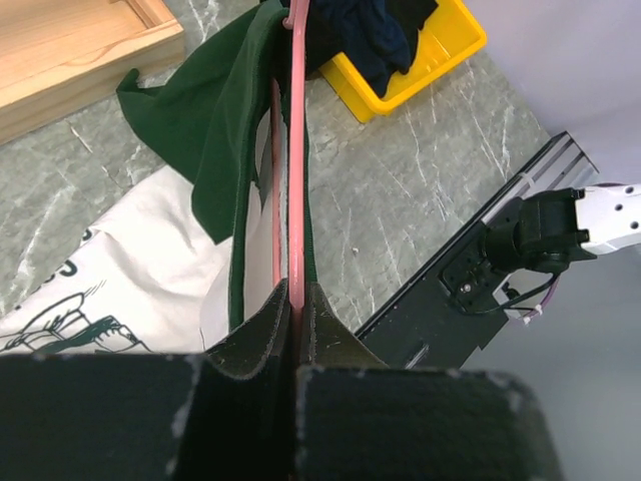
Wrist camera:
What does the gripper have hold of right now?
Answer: A pink hanger
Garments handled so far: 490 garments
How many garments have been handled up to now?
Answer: 490 garments
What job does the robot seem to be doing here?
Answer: It seems to be handling a garment on a hanger.
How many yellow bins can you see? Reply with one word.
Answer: One
In terms of distance from the camera, by what margin does the spot at 402,58 exceed the spot at 133,125?
Answer: approximately 11 centimetres
